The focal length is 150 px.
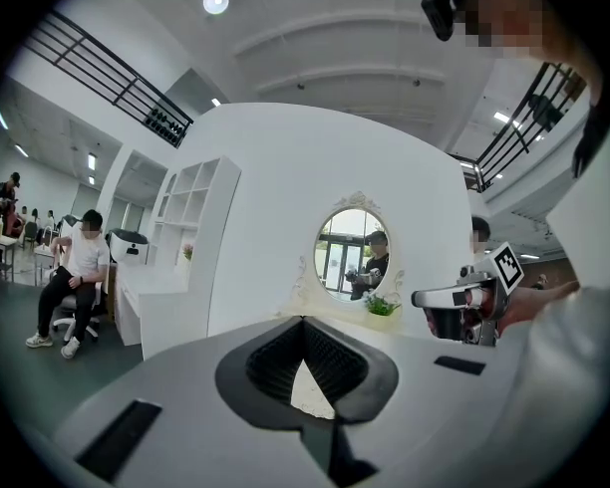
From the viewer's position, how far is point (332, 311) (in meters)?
0.842

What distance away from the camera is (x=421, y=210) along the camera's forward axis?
2.627 ft

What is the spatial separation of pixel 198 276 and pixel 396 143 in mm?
1881

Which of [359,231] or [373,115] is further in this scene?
[373,115]

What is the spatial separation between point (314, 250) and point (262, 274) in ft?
1.400

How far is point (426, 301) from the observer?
0.171 meters

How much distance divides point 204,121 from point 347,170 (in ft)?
10.031

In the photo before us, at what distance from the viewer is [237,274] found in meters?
1.134

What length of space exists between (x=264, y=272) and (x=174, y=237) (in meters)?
1.205

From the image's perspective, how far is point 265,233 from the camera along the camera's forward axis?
1114 millimetres

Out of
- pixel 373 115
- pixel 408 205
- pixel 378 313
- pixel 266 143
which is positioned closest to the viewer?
pixel 378 313

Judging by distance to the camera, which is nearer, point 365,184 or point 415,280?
point 415,280

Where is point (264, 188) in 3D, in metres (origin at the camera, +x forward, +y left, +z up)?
(1.199, 0.341, 0.466)

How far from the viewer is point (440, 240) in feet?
2.416

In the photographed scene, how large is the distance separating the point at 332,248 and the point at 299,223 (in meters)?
0.289

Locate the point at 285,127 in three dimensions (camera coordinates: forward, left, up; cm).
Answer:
(129.5, 20.0, 118.3)

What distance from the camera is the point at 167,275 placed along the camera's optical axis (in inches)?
47.90

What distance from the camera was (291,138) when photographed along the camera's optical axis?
123.2cm

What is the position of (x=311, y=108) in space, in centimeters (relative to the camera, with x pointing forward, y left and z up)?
(127.3, -6.6, 145.5)

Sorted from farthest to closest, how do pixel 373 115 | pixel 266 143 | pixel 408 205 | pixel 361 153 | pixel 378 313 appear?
pixel 373 115 → pixel 266 143 → pixel 361 153 → pixel 408 205 → pixel 378 313

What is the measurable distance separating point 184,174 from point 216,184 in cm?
70.7

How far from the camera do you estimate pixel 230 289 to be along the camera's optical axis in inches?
44.52

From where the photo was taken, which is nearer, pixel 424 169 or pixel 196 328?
pixel 424 169
